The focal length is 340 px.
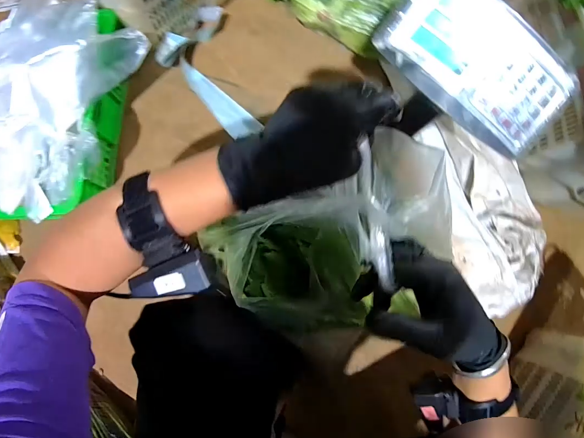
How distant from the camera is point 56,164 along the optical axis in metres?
0.420

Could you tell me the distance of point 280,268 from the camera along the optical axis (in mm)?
402

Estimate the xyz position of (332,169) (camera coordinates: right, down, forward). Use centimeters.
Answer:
(2.8, -3.5, 23.5)

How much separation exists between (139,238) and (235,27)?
634mm

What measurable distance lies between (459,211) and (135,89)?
2.473ft

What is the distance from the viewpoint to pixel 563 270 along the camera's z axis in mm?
700

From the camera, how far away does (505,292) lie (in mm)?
642

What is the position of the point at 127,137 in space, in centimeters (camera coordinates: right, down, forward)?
(-34.2, -17.3, 62.9)

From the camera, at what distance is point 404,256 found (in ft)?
0.802

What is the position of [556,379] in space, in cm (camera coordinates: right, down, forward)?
(55.6, 32.9, 48.1)

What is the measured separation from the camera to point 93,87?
0.443 meters

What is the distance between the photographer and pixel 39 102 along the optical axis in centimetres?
40.5

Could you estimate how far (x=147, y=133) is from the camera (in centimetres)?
63.3

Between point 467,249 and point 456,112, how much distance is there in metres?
0.376

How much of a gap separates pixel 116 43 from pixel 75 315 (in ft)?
1.592

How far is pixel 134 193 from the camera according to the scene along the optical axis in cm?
22.2
